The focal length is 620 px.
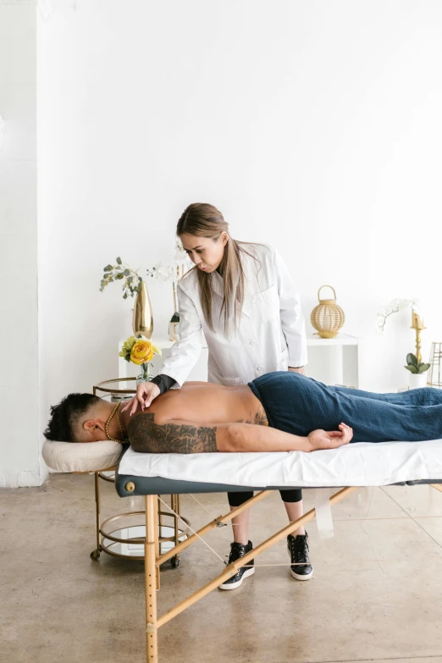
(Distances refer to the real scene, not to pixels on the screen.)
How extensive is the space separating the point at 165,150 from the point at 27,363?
4.69ft

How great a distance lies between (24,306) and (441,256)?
241cm

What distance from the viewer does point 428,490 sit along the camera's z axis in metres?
3.18

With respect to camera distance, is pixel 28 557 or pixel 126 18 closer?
pixel 28 557

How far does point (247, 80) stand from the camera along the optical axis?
11.8 ft

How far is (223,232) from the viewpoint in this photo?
1.98 meters

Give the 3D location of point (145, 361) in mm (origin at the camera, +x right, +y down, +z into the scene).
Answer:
(-296, 116, 2430)

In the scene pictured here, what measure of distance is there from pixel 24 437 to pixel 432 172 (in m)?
2.76

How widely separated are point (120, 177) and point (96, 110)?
15.7 inches

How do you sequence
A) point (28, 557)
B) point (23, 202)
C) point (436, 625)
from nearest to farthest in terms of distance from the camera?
point (436, 625) → point (28, 557) → point (23, 202)

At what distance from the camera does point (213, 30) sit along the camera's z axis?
3555 millimetres

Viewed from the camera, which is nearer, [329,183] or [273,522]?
[273,522]

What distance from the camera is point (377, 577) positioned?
2.19 metres

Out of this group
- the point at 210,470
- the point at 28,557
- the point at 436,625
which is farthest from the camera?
the point at 28,557

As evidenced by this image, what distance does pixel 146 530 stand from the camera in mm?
1627

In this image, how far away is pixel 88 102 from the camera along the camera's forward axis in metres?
3.54

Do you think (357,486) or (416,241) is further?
(416,241)

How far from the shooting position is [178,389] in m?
1.87

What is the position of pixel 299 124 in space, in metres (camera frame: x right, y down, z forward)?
(0.45, -1.21, 3.62)

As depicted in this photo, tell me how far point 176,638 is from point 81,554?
73cm

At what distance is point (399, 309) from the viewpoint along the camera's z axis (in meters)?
3.59

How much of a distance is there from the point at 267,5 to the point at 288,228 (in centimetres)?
128

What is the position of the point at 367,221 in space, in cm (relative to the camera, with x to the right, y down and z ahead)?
(87, -65, 368)
